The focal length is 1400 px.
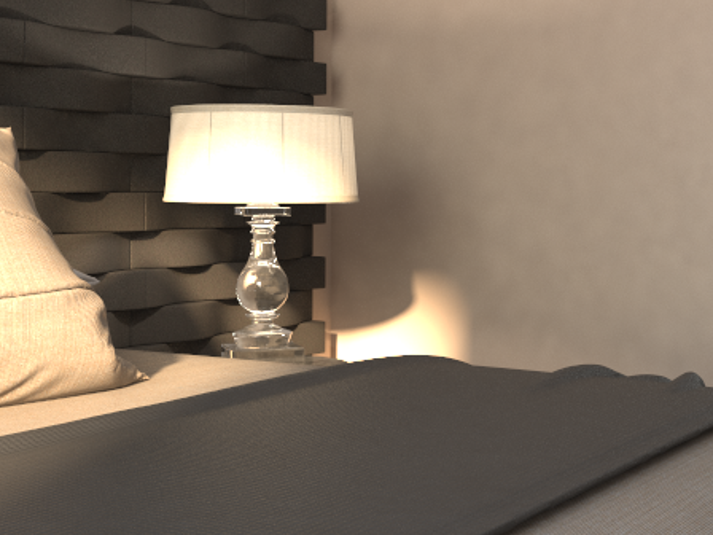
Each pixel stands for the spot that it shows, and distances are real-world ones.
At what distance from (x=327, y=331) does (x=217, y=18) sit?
113cm

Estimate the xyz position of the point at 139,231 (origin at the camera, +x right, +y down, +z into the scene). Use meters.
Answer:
(-0.55, -0.10, 3.81)

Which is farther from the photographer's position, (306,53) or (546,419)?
(306,53)

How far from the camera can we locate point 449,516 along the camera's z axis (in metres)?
1.31

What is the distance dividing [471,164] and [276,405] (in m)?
2.54

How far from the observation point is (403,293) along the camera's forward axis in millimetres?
4474

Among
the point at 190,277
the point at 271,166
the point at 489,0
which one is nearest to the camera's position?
the point at 271,166

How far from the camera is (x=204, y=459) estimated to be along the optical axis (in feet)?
5.04

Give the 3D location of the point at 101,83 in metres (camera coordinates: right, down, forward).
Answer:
(-0.62, -0.46, 3.62)

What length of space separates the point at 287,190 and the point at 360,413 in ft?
5.18

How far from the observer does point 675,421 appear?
5.87 feet

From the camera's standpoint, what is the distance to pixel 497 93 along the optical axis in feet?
13.9

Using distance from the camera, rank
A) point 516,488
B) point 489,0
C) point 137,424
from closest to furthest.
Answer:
1. point 516,488
2. point 137,424
3. point 489,0

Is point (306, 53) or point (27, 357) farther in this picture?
point (306, 53)

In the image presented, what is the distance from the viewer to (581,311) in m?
4.13

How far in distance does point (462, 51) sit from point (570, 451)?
9.41 feet

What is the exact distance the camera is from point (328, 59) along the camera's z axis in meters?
4.57

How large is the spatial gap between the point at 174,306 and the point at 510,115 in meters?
1.14

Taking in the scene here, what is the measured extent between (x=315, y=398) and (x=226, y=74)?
2.25 m

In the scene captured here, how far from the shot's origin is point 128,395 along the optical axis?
2.11 m

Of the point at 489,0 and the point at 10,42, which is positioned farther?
the point at 489,0

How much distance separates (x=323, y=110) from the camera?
3379 mm

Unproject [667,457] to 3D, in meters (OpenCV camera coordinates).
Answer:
(0.37, 0.23, 1.67)
